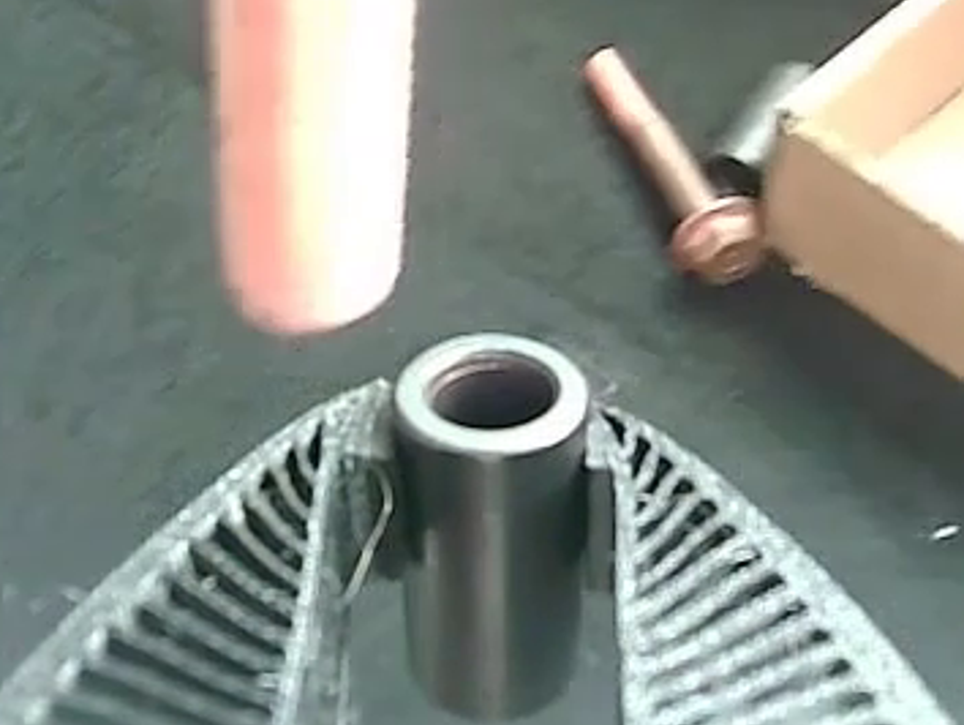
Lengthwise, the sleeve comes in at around 4.3 cm.
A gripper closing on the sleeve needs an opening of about 1.8 cm.
